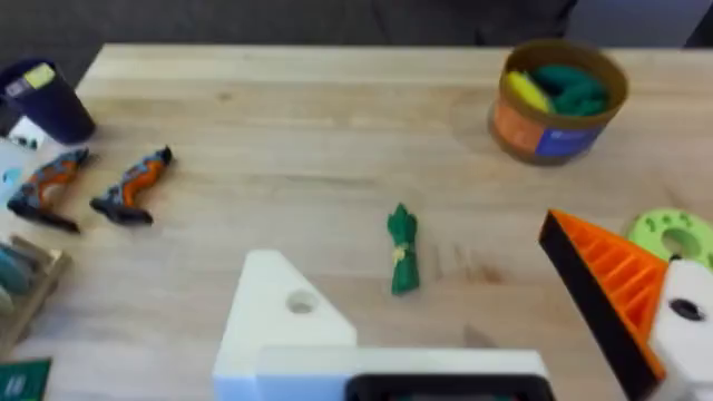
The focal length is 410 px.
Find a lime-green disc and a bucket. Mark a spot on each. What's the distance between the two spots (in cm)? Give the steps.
Lime-green disc: at (670, 232), depth ~ 44.5 cm
Bucket: at (543, 137), depth ~ 46.6 cm
Difference across the image ~ 16.8 cm
Depth difference = 46.6 - 44.5 = 2.1 cm
Total distance = sqrt(difference across the image**2 + depth difference**2) = sqrt(16.8**2 + 2.1**2) = 16.9 cm
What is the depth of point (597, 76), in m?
0.494
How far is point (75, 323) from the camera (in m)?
0.435
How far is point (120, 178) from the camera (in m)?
0.538
